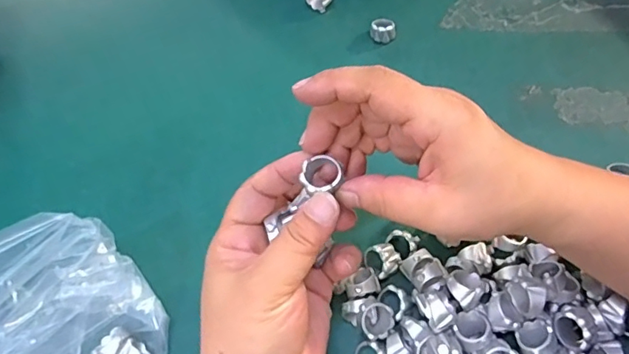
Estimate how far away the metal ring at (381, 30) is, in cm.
42.8
